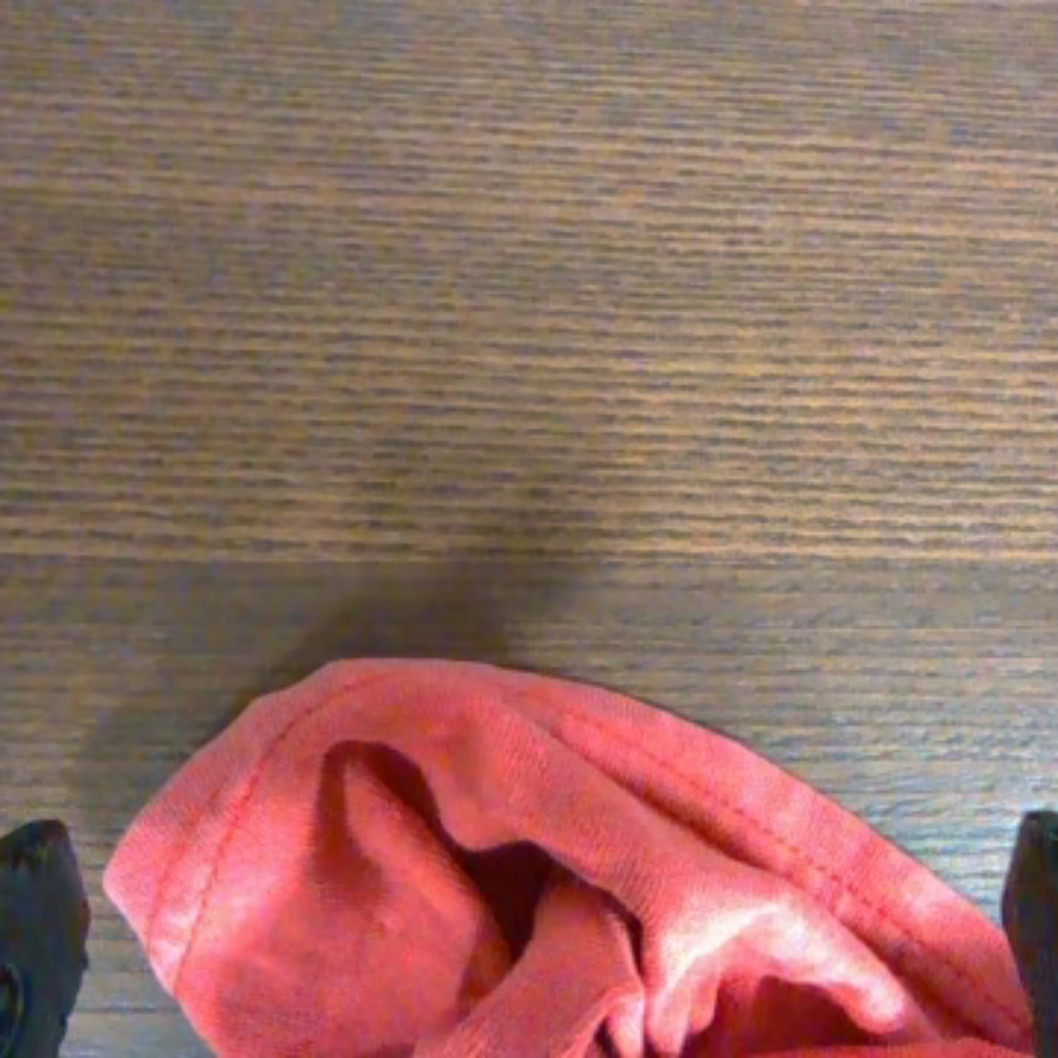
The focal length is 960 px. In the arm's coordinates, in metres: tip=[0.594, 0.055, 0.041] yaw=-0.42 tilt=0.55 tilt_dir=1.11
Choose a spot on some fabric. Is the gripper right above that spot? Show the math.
Fabric: pixel (468, 862)
Where the gripper would land: (539, 808)
Error right in the picture ≈ -0.009 m
Error up in the picture ≈ -0.009 m
Picture right, in the arm's axes = (cos(yaw), sin(yaw)) = (cos(-0.42), sin(-0.42)) = (0.913, -0.408)
Picture up, in the arm's axes = (-sin(yaw), cos(yaw)) = (0.408, 0.913)
Move = error right · picture right + error up · picture up = -0.009 · (0.913, -0.408) + (-0.009) · (0.408, 0.913) = (-0.012, -0.005) m
New position = tip + move = (0.594, 0.055) + (-0.012, -0.005) = (0.582, 0.050) m
Length of the move = √((-0.012)² + (-0.005)²) = 0.013 m
Lined up (within 0.02 m)? 0.013 < 0.02, so yes
